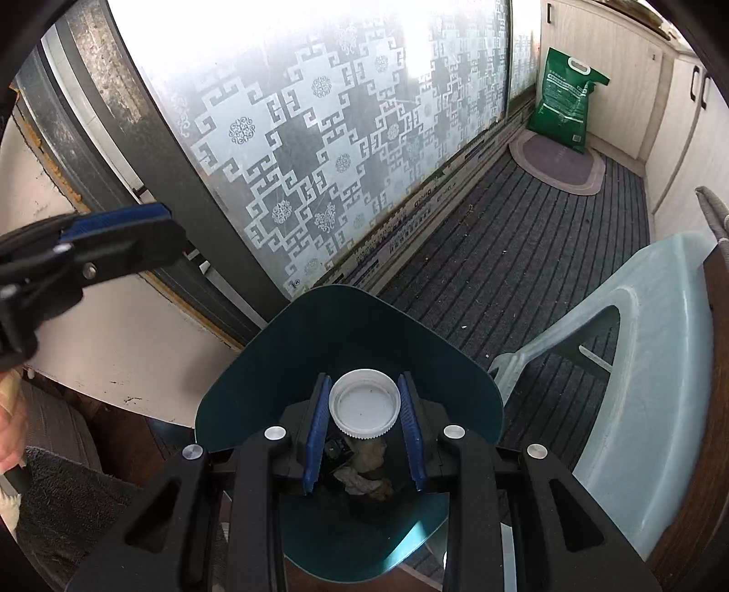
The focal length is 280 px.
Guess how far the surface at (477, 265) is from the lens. 0.585 m.
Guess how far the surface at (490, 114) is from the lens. 0.608 m.
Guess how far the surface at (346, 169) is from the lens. 0.360 m.
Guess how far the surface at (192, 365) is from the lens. 0.269 m.
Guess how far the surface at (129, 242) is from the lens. 0.058 m.
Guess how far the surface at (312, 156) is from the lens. 0.303 m.
